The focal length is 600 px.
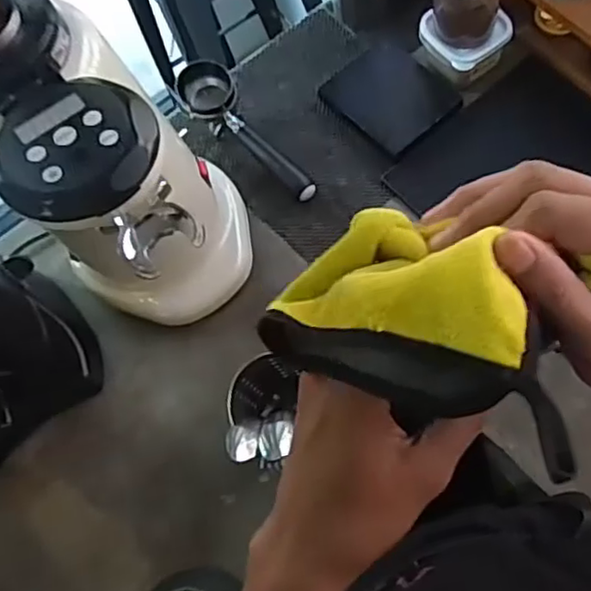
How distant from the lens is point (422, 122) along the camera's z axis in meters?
0.783

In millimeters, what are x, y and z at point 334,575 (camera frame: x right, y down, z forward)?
(19, 123, 265)

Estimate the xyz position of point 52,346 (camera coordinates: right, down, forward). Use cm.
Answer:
(-26.2, 5.8, 74.7)

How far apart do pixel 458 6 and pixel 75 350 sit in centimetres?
61.8

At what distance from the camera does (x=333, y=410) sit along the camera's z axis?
0.260m

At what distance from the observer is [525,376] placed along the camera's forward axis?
204 mm

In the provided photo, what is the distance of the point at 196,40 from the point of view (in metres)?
1.312

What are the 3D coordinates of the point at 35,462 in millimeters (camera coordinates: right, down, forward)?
(-282, 190, 756)

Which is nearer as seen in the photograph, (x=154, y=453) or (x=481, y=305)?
(x=481, y=305)

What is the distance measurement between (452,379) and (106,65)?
445 mm

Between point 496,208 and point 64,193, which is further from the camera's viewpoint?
point 64,193

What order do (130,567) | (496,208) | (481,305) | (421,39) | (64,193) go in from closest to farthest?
(481,305), (496,208), (64,193), (130,567), (421,39)

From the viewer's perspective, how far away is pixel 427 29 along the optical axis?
2.594 ft

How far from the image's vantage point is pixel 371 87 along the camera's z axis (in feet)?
2.749

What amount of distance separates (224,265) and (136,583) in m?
0.363

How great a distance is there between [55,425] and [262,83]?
1.704 ft

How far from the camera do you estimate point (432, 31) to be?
0.786 metres

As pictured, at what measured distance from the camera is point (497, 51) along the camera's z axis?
792 millimetres

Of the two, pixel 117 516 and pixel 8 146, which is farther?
pixel 117 516

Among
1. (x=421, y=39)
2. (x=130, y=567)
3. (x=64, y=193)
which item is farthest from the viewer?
(x=421, y=39)

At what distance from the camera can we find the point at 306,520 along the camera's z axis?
26.9 centimetres

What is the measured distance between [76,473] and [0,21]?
473mm

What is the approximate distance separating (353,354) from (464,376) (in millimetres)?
49
